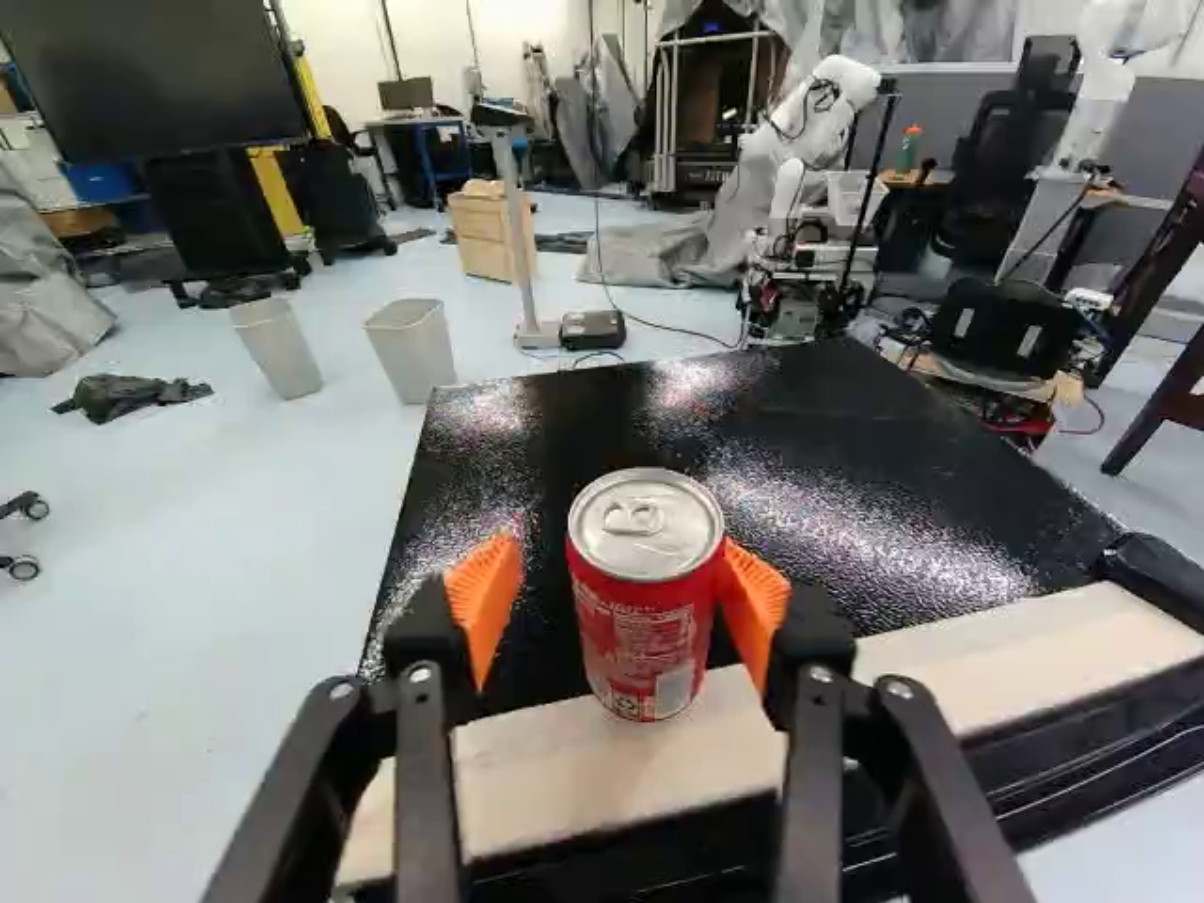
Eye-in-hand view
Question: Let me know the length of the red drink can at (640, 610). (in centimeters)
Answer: ~11.1 cm

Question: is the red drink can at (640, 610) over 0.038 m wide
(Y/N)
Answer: Y

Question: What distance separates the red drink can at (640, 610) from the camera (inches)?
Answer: ~6.0 in

